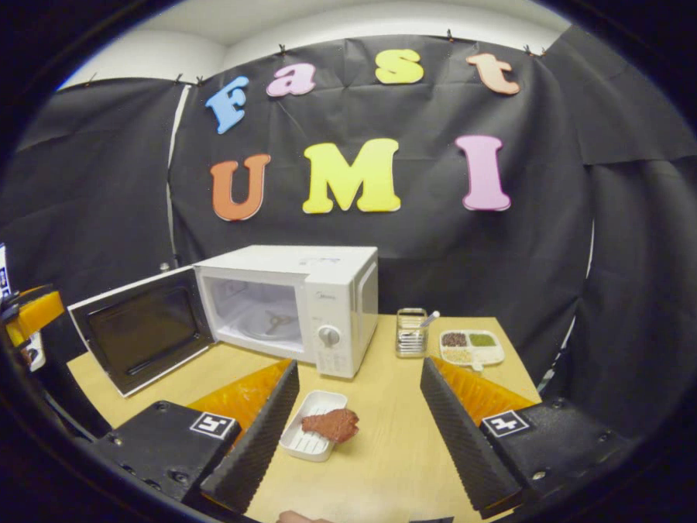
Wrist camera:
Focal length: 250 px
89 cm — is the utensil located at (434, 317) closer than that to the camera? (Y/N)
Y
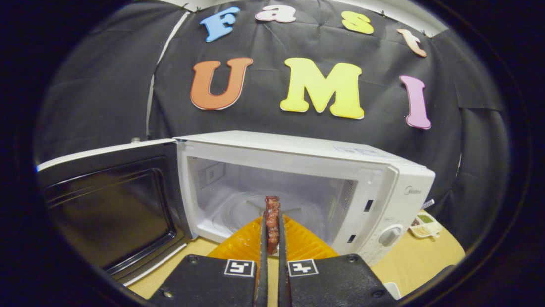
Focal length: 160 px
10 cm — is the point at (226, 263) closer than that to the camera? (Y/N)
Y
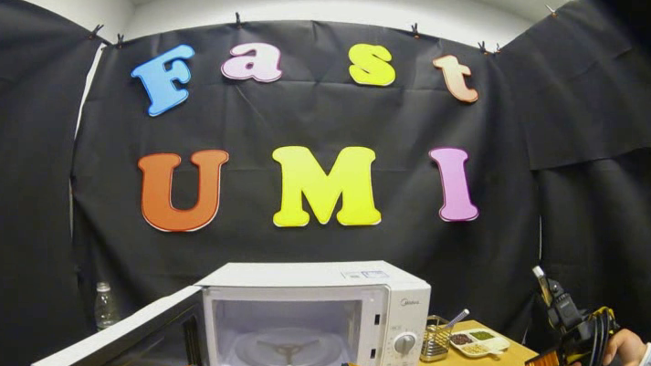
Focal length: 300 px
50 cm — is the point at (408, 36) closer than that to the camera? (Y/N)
N
